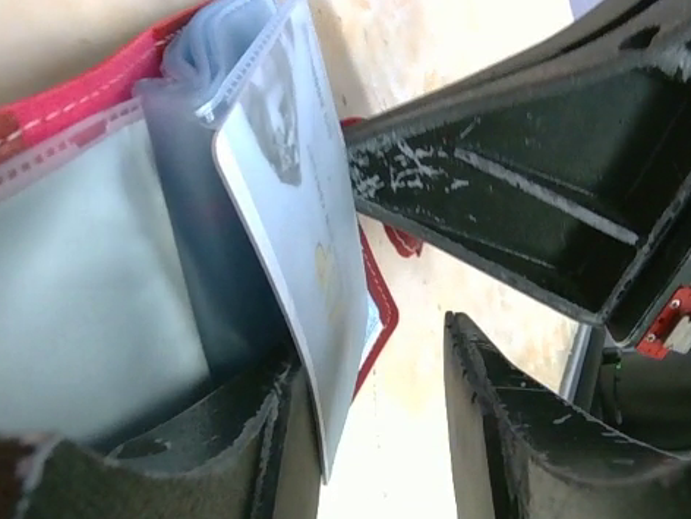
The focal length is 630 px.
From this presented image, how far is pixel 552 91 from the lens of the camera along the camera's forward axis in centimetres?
13.3

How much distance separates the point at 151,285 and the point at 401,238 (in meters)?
0.103

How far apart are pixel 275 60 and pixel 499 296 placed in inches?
7.70

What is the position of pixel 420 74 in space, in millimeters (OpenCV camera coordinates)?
(30, -72, 244)

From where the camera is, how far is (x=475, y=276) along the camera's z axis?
258mm

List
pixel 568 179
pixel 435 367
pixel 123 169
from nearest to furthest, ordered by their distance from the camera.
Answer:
pixel 123 169 → pixel 568 179 → pixel 435 367

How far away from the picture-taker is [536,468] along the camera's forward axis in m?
0.063

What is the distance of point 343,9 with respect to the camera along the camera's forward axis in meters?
0.202

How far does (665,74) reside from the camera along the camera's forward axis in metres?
0.132

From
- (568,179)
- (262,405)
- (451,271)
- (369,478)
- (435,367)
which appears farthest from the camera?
(451,271)

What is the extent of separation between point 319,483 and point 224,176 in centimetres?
7.1

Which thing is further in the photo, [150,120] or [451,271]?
[451,271]

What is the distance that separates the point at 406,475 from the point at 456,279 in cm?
8.1

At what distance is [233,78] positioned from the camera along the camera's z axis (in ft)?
0.316

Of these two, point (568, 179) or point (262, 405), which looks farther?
point (568, 179)

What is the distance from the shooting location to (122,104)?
0.121m

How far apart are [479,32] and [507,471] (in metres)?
0.277

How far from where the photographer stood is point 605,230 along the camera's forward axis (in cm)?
14.2

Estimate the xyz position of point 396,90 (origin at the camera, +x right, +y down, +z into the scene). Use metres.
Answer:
(0.018, -0.060, 0.224)

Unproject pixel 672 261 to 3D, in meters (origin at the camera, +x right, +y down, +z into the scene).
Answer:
(0.073, 0.001, 0.136)

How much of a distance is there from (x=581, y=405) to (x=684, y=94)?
23.5 centimetres

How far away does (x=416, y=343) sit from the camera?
8.31 inches

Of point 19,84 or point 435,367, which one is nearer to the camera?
point 19,84
